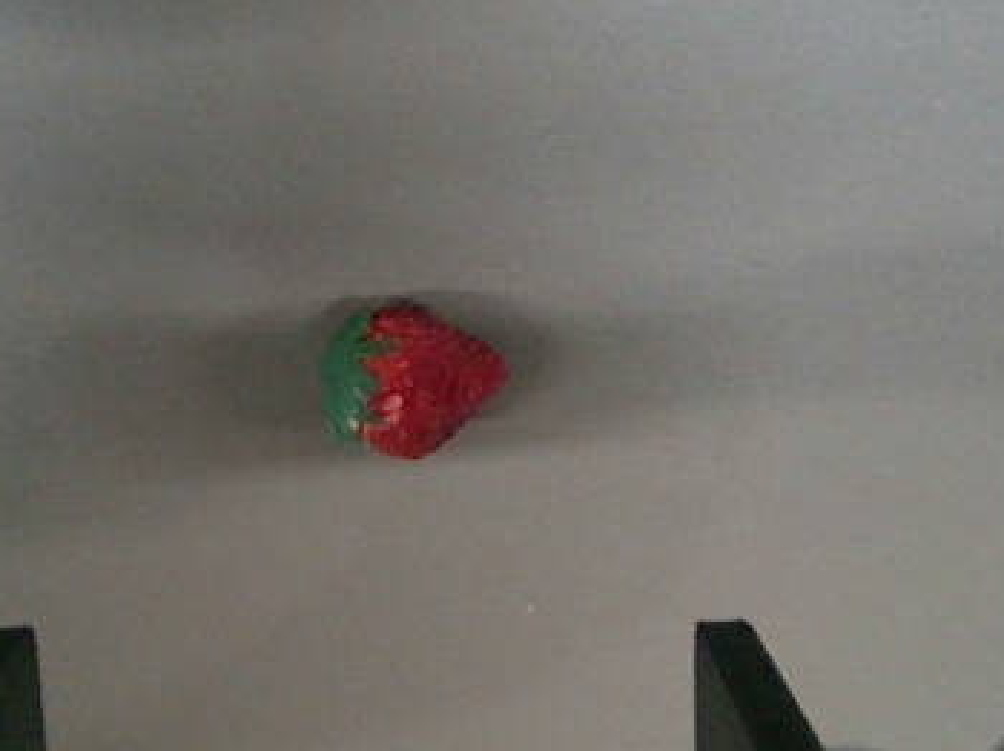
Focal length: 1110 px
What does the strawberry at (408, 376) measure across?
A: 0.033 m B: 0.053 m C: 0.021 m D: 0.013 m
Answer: A
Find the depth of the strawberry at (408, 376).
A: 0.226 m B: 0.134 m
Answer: A
